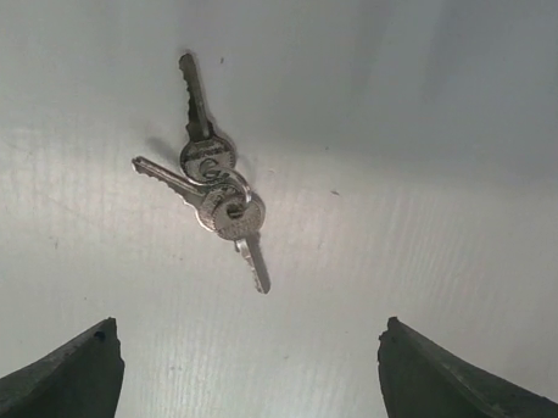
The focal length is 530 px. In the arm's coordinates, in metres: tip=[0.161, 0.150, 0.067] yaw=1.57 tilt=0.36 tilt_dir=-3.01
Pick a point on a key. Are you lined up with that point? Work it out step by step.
Key: pixel (207, 151)
Going straight down, the gripper lands at: (259, 234)
Offset right in the picture: about -0.018 m
Offset up in the picture: about 0.032 m
Picture right, in the arm's axes = (cos(yaw), sin(yaw)) = (cos(1.57), sin(1.57)) = (0.001, 1.000)
Picture up, in the arm's axes = (-sin(yaw), cos(yaw)) = (-1.000, 0.001)
Move = offset right * picture right + offset up * picture up = -0.018 * (0.001, 1.000) + 0.032 * (-1.000, 0.001) = (-0.032, -0.018) m
Goal = tip + move = (0.161, 0.150) + (-0.032, -0.018) = (0.129, 0.132) m
Length of the move = sqrt((-0.032)^2 + (-0.018)^2) = 0.037 m
Lined up (within 0.02 m)? 0.037 >= 0.02, so no
